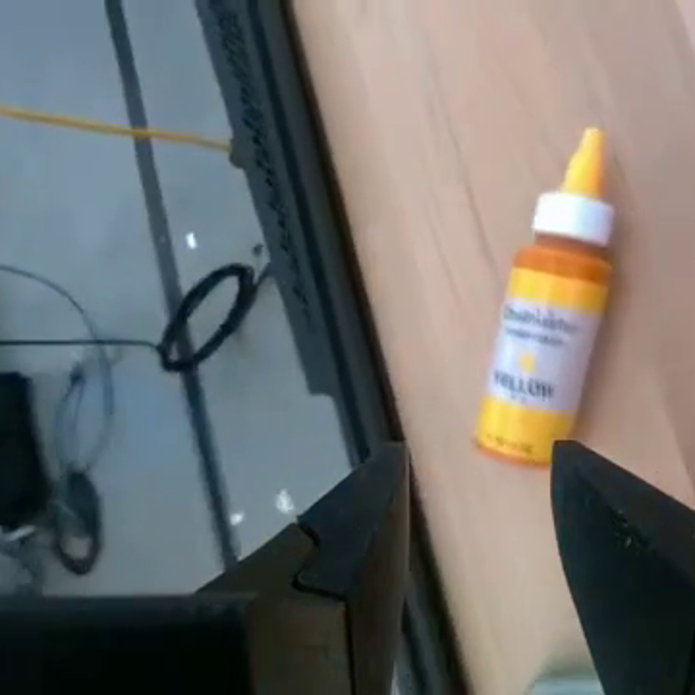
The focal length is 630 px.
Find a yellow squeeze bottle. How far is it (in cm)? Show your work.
Location: (543, 331)
Edge pixels: (516, 462), (599, 129)
Apparent span = √((599 - 516)² + (462 - 129)²) = 343 px
Actual span ≈ 11.6 cm
Distance from the camera = focal length × actual span / apparent span = 630 × 11.6 / 343 = 21.3 cm
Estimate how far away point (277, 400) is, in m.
1.46
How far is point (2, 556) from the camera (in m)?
2.09
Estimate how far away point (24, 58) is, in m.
2.10
